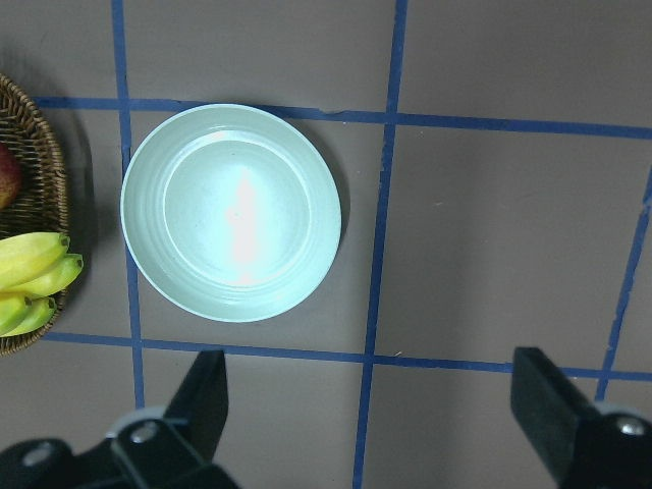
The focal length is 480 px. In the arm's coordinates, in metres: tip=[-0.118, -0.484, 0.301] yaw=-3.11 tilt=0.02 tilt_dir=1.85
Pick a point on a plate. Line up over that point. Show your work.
Plate: pixel (232, 212)
Where the gripper would land: (351, 212)
Error right in the image ≈ -0.109 m
Error up in the image ≈ 0.002 m
Image right, in the arm's axes = (cos(yaw), sin(yaw)) = (cos(-3.11), sin(-3.11)) = (-1.000, -0.032)
Image up, in the arm's axes = (-sin(yaw), cos(yaw)) = (0.032, -1.000)
Move = error right × image right + error up × image up = -0.109 × (-1.000, -0.032) + 0.002 × (0.032, -1.000) = (0.109, 0.001) m
Goal = tip + move = (-0.118, -0.484) + (0.109, 0.001) = (-0.009, -0.483) m
Distance to move = √(0.109² + 0.001²) = 0.109 m
Lined up already (within 0.02 m)? 0.109 ≥ 0.02, so no
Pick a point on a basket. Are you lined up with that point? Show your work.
Basket: pixel (45, 153)
Where the gripper would land: (351, 212)
Error right in the image ≈ -0.271 m
Error up in the image ≈ 0.061 m
Image right, in the arm's axes = (cos(yaw), sin(yaw)) = (cos(-3.11), sin(-3.11)) = (-1.000, -0.032)
Image up, in the arm's axes = (-sin(yaw), cos(yaw)) = (0.032, -1.000)
Move = error right × image right + error up × image up = -0.271 × (-1.000, -0.032) + 0.061 × (0.032, -1.000) = (0.273, -0.052) m
Goal = tip + move = (-0.118, -0.484) + (0.273, -0.052) = (0.155, -0.536) m
Distance to move = √(0.273² + (-0.052)²) = 0.278 m
Lined up (within 0.02 m)? 0.278 ≥ 0.02, so no
